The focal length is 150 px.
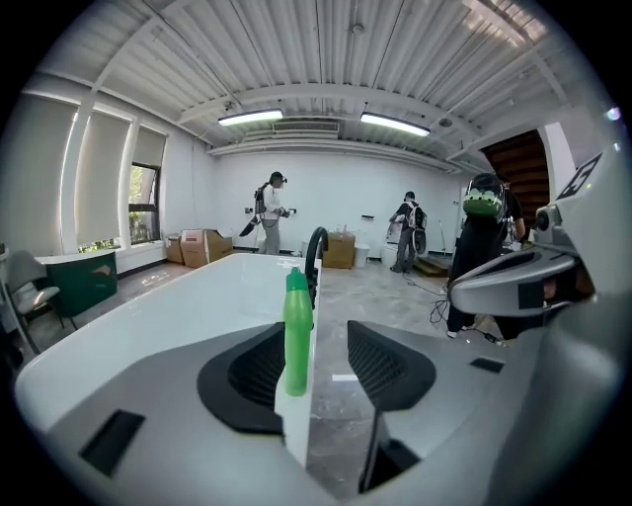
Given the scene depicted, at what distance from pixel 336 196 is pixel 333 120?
152.5 centimetres

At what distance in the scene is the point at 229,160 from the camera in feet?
10.121

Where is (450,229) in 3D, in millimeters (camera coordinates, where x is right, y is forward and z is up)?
(3540, 3150, 606)

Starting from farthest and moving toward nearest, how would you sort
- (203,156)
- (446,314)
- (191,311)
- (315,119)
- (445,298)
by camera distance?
(203,156) > (315,119) > (445,298) > (446,314) > (191,311)

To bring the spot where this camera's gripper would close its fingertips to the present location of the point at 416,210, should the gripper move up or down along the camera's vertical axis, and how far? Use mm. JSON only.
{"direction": "up", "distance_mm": 851}

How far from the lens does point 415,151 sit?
2691mm

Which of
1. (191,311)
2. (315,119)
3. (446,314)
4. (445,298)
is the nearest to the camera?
(191,311)

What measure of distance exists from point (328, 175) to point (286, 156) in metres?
1.058

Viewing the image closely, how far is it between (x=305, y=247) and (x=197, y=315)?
2.125 m

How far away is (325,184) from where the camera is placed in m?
3.128

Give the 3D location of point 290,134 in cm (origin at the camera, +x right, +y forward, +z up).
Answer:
(-51.1, 245.2, 230.5)

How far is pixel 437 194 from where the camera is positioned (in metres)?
2.987

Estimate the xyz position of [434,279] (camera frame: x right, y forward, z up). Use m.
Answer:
(2.235, 2.378, -0.504)

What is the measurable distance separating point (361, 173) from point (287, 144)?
5.595 feet

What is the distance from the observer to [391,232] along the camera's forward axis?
123.81 inches

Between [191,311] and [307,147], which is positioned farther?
[307,147]

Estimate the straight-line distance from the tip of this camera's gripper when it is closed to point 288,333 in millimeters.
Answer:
99

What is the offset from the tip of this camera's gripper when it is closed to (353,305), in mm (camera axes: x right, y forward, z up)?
(376, 1409, -516)

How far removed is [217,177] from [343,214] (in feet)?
10.869

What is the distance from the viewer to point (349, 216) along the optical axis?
325.0 cm

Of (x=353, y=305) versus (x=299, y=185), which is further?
(x=299, y=185)

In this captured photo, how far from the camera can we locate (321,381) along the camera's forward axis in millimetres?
686

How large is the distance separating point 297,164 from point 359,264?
256.3 centimetres

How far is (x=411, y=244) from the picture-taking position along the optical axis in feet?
8.264

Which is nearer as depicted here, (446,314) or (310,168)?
(446,314)

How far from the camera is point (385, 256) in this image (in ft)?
10.156

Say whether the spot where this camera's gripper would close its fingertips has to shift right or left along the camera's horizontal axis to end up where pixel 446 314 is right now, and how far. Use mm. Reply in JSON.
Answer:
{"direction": "right", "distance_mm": 1459}
